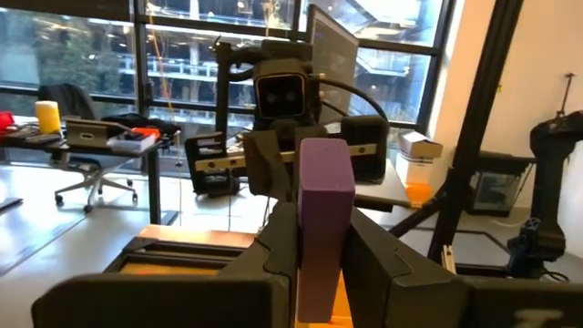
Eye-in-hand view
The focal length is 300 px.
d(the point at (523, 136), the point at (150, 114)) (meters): 4.16
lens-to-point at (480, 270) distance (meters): 0.76
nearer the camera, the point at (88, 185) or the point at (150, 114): point at (88, 185)
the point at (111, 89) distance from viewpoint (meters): 3.31
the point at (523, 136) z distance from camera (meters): 3.12
